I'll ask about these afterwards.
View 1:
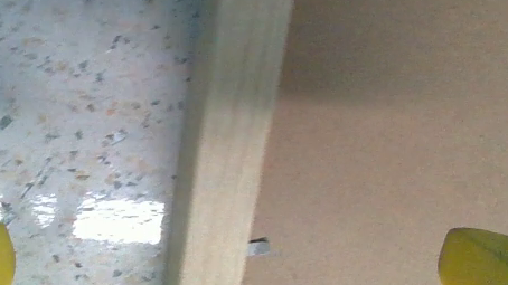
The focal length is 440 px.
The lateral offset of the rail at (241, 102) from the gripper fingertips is 0.4 cm to the right.
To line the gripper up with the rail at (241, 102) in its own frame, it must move 1.8 cm up.
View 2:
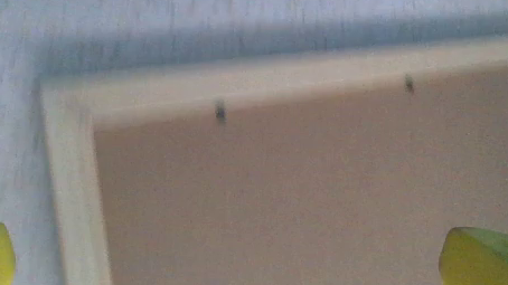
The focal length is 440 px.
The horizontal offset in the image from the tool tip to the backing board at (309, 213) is 4.8 cm to the right.
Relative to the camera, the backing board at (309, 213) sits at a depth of 24.8 cm.
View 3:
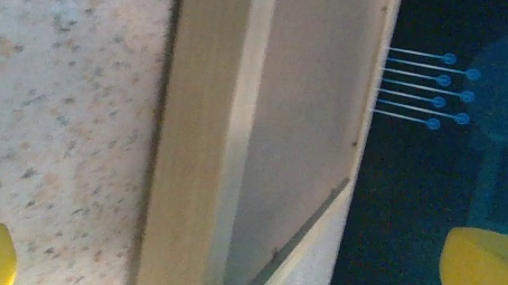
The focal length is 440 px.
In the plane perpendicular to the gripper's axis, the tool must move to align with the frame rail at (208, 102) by 0.6 cm to the left and 0.6 cm up.
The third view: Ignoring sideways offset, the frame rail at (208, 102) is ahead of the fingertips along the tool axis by 5.5 cm.
